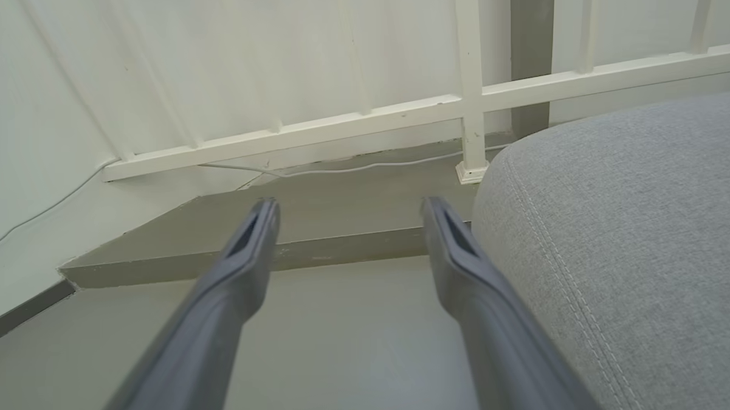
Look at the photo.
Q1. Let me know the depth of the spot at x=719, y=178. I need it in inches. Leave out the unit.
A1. 9.7

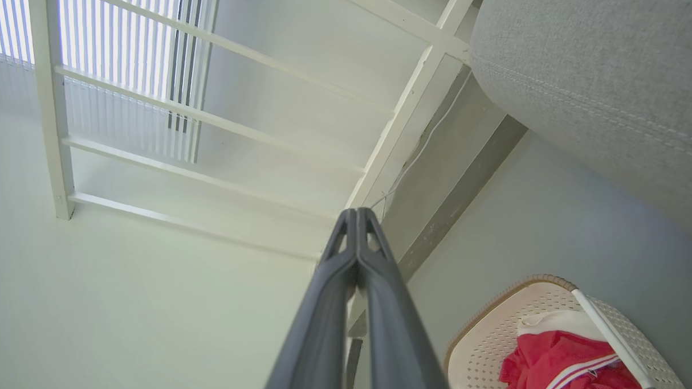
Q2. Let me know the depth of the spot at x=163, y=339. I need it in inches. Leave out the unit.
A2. 33.8

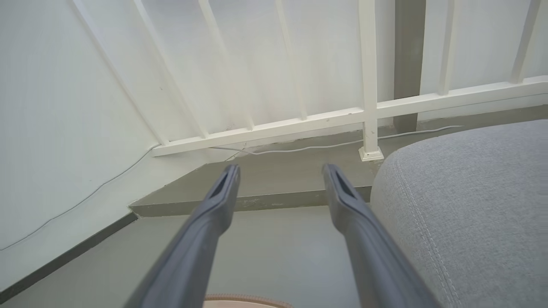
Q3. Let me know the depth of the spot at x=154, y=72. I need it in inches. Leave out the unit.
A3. 31.1

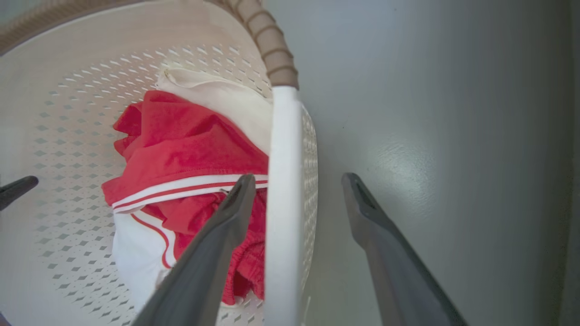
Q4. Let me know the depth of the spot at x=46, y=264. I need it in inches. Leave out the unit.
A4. 7.2

